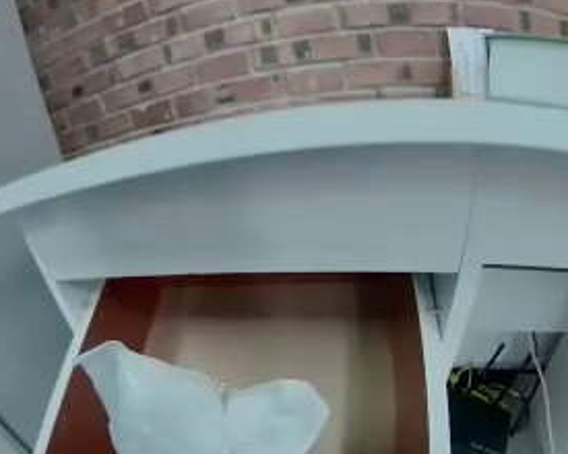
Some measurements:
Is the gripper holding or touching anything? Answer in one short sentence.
It's unclear, because the white two-lobed shape at the bottom edge could be the gripper itself or something it holds.
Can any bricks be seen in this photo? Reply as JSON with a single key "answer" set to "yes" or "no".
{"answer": "yes"}
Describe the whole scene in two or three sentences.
A white desk stands in front of a red brick wall, with a drawer pulled open to show reddish-brown sides and a tan bottom. A white, two-lobed shape reaches over the drawer from the bottom edge of the view. To the right, a black device with cables sits in an open space under the desk.
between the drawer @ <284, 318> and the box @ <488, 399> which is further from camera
The box
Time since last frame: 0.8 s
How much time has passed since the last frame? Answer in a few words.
0.8 seconds
